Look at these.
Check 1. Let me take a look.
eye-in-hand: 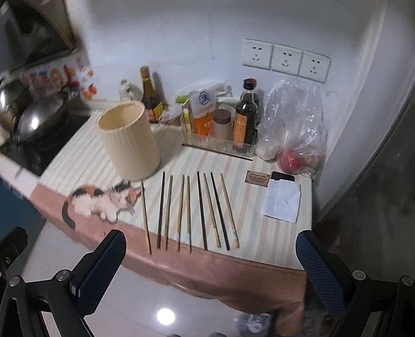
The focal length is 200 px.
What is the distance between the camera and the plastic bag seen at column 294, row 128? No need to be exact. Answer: 52 cm
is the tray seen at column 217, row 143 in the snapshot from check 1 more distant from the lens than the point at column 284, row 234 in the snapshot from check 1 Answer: yep
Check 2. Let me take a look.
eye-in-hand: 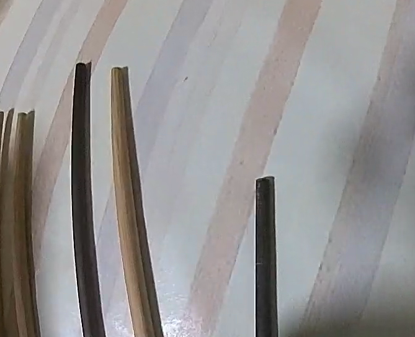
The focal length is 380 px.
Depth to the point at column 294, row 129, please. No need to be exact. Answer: 13 cm
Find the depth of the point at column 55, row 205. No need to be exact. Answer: 16 cm
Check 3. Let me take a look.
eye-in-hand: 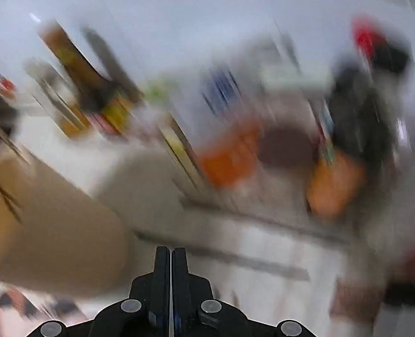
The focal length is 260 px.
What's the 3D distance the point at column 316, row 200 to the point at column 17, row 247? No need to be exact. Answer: 27 cm
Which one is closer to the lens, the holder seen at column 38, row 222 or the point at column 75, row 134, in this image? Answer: the holder seen at column 38, row 222
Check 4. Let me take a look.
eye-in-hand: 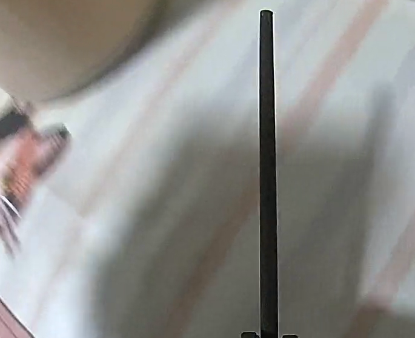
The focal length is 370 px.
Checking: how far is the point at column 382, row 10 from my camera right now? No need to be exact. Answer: 23 cm
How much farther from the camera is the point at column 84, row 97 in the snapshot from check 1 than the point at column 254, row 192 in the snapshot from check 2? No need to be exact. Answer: 70 cm
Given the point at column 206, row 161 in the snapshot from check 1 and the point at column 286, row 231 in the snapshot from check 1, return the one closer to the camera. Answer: the point at column 286, row 231 in the snapshot from check 1
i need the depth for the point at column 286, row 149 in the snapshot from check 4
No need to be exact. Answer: 22 cm
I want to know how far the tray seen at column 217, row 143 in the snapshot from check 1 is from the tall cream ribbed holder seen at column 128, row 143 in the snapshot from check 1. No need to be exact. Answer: 27 cm
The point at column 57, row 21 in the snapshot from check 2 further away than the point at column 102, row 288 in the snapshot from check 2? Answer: yep
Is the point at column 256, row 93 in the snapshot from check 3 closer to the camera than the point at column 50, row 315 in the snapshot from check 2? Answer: nope
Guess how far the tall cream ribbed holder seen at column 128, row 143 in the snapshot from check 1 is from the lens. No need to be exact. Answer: 47 cm
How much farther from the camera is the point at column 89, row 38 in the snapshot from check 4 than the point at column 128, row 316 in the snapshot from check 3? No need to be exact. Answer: 19 cm
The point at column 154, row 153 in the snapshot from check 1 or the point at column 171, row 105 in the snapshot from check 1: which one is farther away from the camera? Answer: the point at column 171, row 105 in the snapshot from check 1
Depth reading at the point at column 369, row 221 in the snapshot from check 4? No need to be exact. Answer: 19 cm
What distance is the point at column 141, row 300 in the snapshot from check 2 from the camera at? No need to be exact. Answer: 14 cm
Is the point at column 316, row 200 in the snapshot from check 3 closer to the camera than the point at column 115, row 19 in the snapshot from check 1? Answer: yep
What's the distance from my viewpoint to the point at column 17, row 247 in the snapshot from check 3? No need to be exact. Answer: 16 cm
